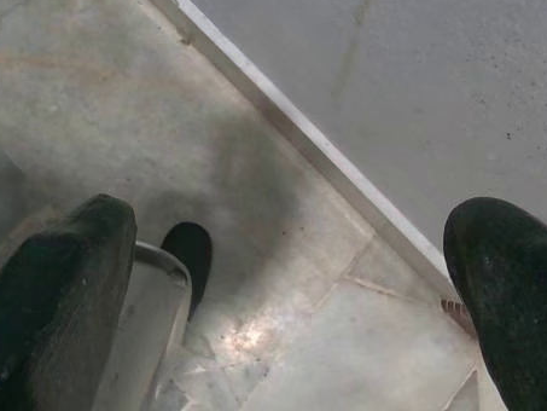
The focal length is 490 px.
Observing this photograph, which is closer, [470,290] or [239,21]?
[470,290]

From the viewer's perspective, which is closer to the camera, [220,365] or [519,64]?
[519,64]

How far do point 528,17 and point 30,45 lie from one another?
64.8cm

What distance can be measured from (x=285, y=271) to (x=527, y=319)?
1.917 feet

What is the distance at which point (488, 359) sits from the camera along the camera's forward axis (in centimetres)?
8.8

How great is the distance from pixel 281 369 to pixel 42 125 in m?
0.461

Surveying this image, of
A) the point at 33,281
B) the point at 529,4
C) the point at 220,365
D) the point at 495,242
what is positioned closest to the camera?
the point at 33,281

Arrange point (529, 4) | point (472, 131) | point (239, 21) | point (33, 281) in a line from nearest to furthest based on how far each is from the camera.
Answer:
point (33, 281), point (529, 4), point (472, 131), point (239, 21)

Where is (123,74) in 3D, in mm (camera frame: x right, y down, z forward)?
(-209, -181, 667)

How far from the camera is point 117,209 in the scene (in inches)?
3.67

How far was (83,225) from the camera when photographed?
78 millimetres

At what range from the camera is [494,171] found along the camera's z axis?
13.77 inches

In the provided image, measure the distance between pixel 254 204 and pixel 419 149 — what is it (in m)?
0.290

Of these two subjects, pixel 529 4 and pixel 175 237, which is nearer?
pixel 529 4

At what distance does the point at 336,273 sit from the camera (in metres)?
0.657

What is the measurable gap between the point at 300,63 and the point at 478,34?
9.03 inches

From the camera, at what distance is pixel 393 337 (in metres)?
0.654

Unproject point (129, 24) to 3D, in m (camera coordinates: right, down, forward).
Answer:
(-0.203, -0.253, 0.674)

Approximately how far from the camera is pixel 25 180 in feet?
2.129

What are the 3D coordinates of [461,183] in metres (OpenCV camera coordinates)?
(0.151, -0.018, 0.401)

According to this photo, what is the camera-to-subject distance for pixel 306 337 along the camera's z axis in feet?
2.128

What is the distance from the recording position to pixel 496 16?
0.243 m

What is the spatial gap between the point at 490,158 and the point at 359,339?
1.229 ft
